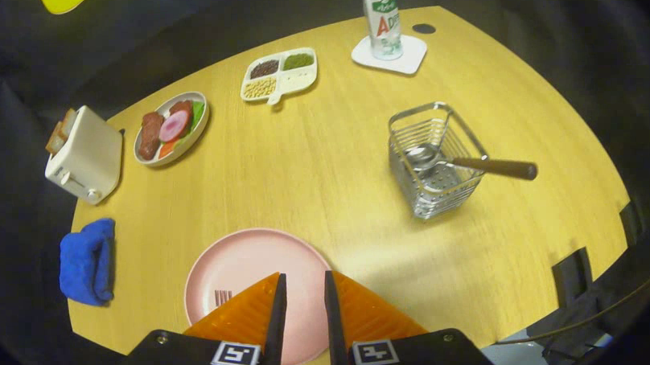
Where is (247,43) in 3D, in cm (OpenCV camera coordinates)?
(-21.1, -44.6, 61.5)

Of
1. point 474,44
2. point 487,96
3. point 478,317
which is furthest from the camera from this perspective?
point 474,44

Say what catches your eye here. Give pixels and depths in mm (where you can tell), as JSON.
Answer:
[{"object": "wire holder", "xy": [434, 159]}, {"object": "fork", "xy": [223, 296]}, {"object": "spoon", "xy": [471, 163], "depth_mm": 227}, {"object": "pink plate", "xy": [244, 259], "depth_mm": 318}]

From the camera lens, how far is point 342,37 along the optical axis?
21.96 inches

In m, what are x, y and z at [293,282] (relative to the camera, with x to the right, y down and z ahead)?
(-0.036, 0.137, 0.292)

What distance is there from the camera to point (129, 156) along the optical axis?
52.3 centimetres

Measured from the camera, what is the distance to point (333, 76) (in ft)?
1.576

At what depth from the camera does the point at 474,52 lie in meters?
0.430

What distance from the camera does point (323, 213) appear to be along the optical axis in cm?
33.9

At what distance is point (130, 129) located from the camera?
0.592 meters

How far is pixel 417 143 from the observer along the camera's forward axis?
32.5 centimetres

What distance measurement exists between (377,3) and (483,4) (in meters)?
0.537

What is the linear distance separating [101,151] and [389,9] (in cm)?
70.1

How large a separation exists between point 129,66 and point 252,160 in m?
0.615

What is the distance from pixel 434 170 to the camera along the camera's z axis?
32.1 centimetres

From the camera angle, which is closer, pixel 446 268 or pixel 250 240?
pixel 446 268

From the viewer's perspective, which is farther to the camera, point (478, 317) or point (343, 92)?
point (343, 92)

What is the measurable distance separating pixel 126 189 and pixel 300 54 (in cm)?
52.8
